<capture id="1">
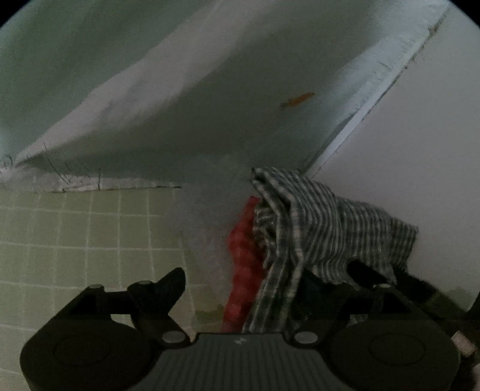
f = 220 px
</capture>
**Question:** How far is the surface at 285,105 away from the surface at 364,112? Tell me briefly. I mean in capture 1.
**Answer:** I'd say 13.8 centimetres.

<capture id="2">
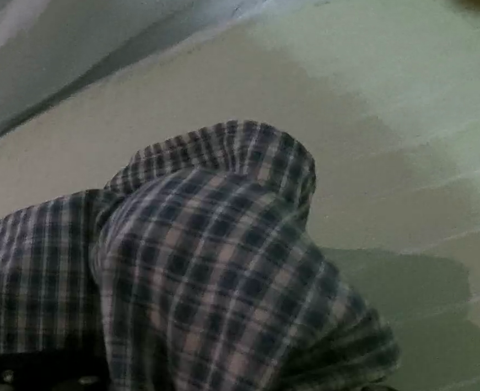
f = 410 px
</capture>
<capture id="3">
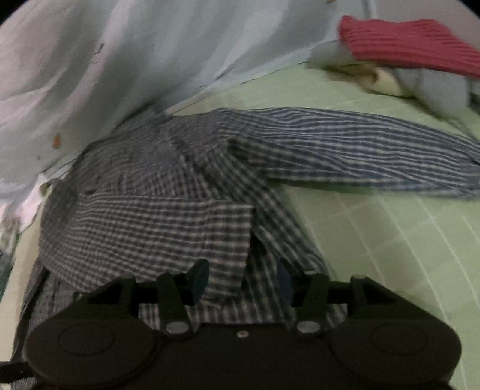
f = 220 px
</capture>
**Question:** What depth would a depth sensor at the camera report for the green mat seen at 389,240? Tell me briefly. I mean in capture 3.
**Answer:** 16.7 centimetres from the camera.

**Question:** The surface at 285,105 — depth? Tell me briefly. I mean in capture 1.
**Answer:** 31.4 centimetres from the camera.

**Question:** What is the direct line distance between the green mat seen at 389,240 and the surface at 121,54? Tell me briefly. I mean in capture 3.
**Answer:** They're about 55.5 centimetres apart.

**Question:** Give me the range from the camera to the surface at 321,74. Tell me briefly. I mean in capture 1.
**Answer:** Roughly 28.3 centimetres.

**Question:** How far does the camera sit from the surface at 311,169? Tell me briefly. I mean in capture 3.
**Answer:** Its depth is about 22.7 centimetres.

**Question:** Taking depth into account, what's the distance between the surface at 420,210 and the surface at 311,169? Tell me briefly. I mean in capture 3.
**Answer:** That's roughly 12.5 centimetres.

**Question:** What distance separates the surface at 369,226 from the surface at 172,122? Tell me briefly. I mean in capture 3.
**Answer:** Best guess: 38.8 centimetres.

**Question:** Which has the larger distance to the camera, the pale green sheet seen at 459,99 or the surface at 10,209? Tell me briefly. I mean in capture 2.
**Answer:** The surface at 10,209 lies farther out.

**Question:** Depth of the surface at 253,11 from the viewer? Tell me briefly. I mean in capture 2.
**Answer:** Roughly 53.3 centimetres.

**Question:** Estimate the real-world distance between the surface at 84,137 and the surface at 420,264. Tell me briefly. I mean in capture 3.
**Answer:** Somewhere around 70.6 centimetres.

